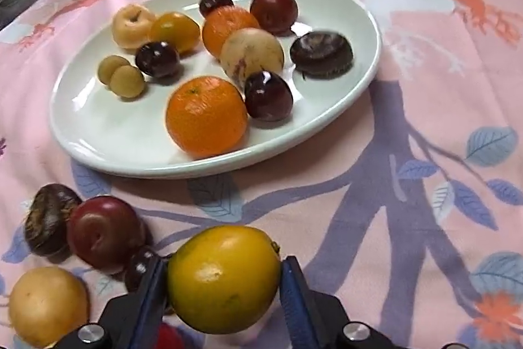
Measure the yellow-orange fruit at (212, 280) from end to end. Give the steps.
Physical size ~ 3.7 cm
Edges: (166, 280), (279, 280)
Size in pixels = 279 - 166 = 113 px
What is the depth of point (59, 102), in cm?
24.5
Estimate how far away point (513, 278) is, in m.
0.117
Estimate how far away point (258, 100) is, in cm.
19.6
